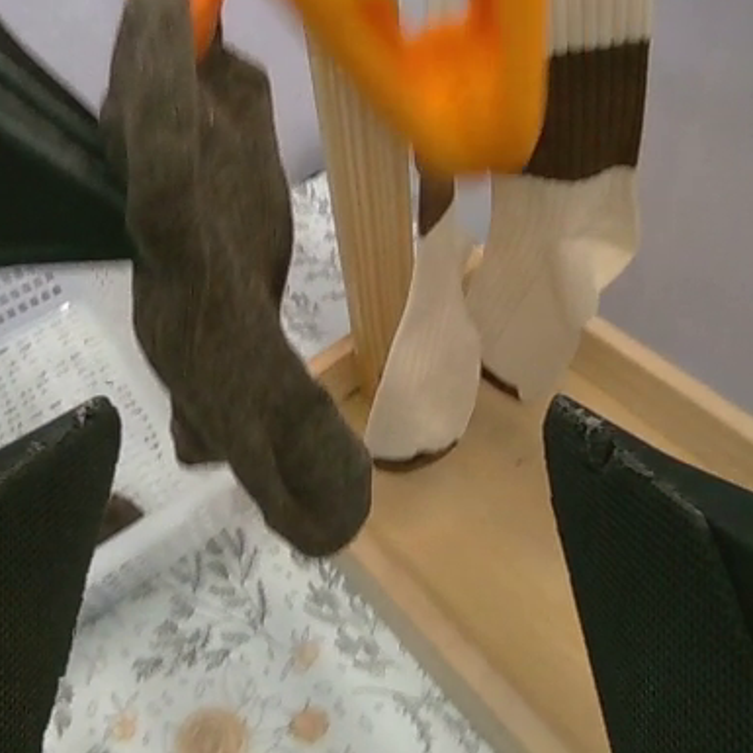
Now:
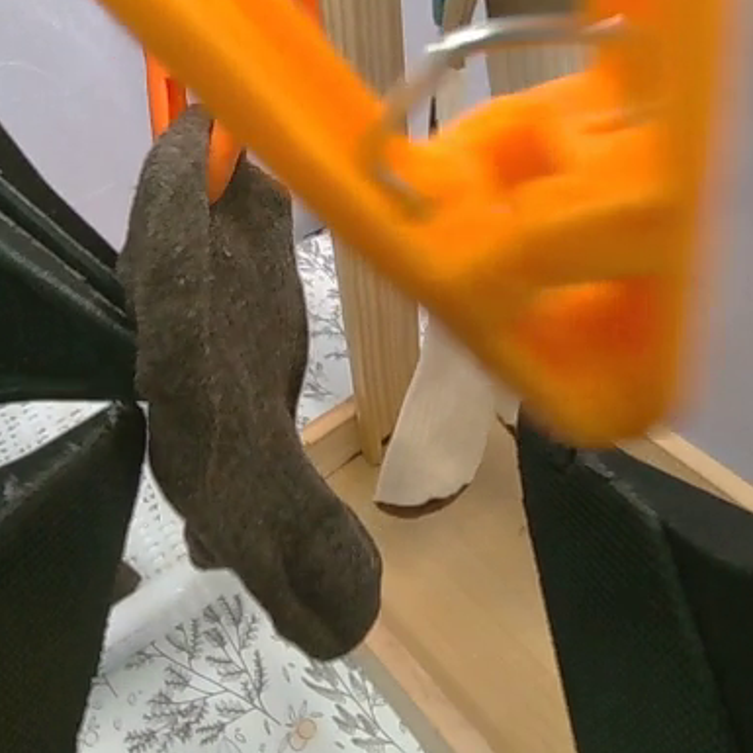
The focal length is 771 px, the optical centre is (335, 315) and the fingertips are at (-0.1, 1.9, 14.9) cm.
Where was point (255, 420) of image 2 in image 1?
[240, 294]
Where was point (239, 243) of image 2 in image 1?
[222, 112]
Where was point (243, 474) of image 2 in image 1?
[230, 349]
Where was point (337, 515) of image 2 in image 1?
[325, 404]
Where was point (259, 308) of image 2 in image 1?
[243, 180]
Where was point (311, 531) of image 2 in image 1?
[300, 419]
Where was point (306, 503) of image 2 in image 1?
[294, 390]
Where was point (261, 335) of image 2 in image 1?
[245, 210]
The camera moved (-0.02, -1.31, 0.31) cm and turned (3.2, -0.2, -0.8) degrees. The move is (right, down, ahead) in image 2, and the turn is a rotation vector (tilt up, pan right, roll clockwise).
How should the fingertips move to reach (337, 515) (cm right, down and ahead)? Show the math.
Match in image 1: (325, 404)
Lens distortion: small
With the camera's turn undone = (325, 404) rotated by (-3.2, 0.2, 0.8) degrees = (326, 448)
Parallax in y = 448 - 515 = -67 px
Pixels from centre = 448 - 315 = 133 px
Depth = (focal length * move down - pixels from centre * move ahead) / parallax = (771 * (-1.31) - 133 * 0.31) / (-67) = (-1010.01 - 41.23) / (-67) = -1051.24 / (-67) = 15.7 cm
Right of the camera = (x - centre x) * depth / focal length = (337 - 335) * 15.7 / 771 = 0.0 cm
Down from the camera = (y - centre y) * depth / focal length = (515 - 315) * 15.7 / 771 = 4.1 cm
From the fingertips = (right, down, depth) - fingertips = (0.0, 4.1, 15.7) - (-0.1, 1.9, 14.9) = (0.1, 2.2, 0.8) cm
Is that point where the fingertips would close? no
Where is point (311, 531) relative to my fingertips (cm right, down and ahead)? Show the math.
Match in image 1: (300, 419)
Lens distortion: small
With the camera's turn undone = (300, 419) rotated by (-3.2, 0.2, 0.8) degrees = (301, 463)
Parallax in y = 463 - 531 = -68 px
Pixels from centre = 463 - 315 = 148 px
Depth = (focal length * move down - pixels from centre * move ahead) / parallax = (771 * (-1.31) - 148 * 0.31) / (-68) = (-1010.01 - 45.88) / (-68) = -1055.89 / (-68) = 15.5 cm
Right of the camera = (x - centre x) * depth / focal length = (311 - 335) * 15.5 / 771 = -0.5 cm
Down from the camera = (y - centre y) * depth / focal length = (531 - 315) * 15.5 / 771 = 4.3 cm
From the fingertips = (right, down, depth) - fingertips = (-0.5, 4.3, 15.5) - (-0.1, 1.9, 14.9) = (-0.4, 2.4, 0.6) cm
Is that point where the fingertips would close? no
